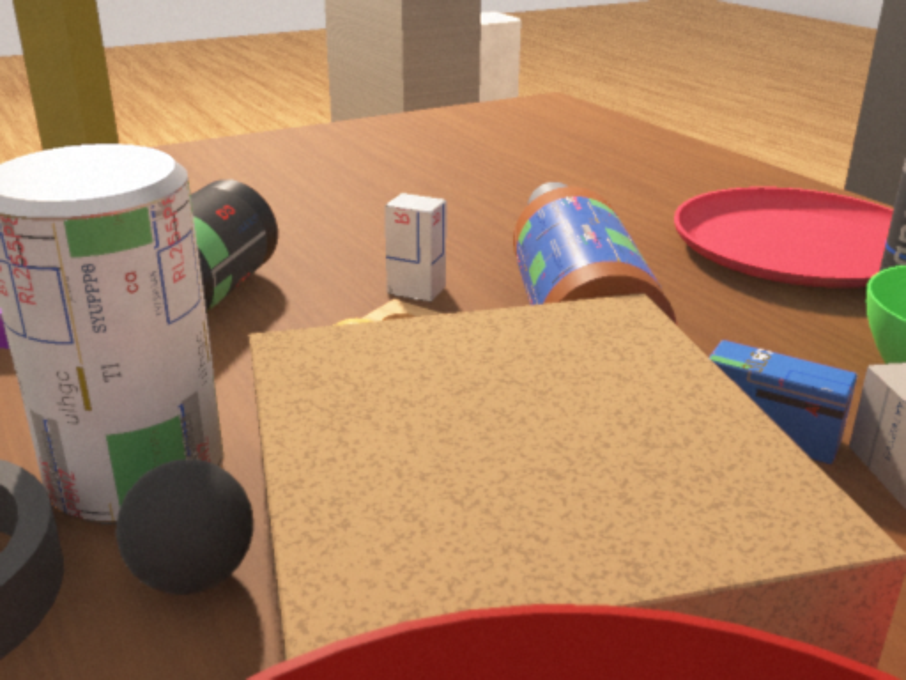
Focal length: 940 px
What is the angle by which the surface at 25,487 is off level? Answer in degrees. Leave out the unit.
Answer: 0
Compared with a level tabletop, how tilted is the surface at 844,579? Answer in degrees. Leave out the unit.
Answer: 90
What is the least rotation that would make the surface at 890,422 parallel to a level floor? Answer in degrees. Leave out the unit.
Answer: 90
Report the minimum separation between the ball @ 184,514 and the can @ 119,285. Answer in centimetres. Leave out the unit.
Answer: 1.2
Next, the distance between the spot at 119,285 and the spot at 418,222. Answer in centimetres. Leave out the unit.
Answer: 21.4
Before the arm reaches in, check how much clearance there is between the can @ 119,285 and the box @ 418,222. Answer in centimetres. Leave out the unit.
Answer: 15.6
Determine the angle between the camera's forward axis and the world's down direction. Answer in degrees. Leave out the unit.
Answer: 62
